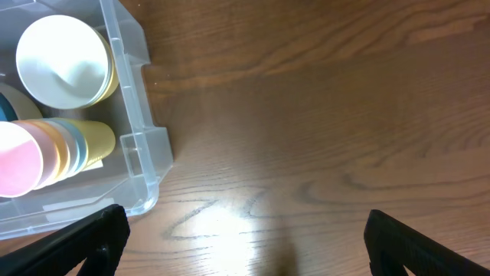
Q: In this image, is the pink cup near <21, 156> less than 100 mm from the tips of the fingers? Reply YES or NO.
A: NO
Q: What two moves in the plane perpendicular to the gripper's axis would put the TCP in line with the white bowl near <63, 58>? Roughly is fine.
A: left: 25 cm, then up: 3 cm
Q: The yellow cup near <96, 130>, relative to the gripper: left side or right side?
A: left
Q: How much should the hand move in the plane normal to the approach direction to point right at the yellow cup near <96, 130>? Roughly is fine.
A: left: 21 cm, then down: 6 cm
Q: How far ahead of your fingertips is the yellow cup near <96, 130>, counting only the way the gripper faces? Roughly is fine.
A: approx. 24 cm
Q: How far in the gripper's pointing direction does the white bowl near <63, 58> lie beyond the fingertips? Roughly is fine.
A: approx. 28 cm
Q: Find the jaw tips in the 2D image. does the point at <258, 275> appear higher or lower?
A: lower
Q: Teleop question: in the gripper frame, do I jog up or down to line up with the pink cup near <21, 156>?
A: down
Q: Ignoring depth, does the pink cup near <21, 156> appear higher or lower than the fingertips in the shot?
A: higher
